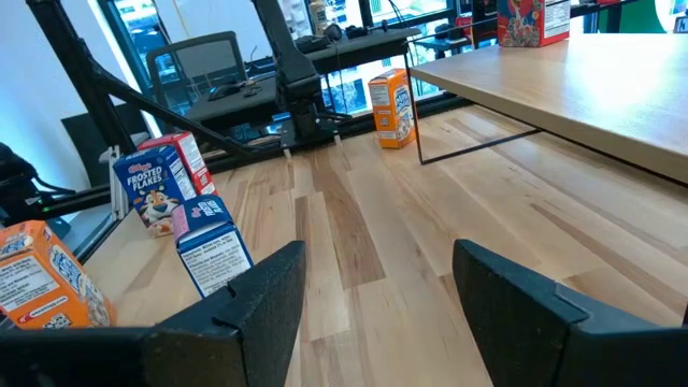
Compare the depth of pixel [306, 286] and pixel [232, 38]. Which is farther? pixel [232, 38]
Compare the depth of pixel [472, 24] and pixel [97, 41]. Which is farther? pixel [97, 41]
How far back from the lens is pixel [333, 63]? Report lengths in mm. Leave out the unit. 1073
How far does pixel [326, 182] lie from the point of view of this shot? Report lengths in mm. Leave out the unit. 568
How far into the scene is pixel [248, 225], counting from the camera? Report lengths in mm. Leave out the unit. 498
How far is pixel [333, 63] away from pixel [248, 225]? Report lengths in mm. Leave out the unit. 733
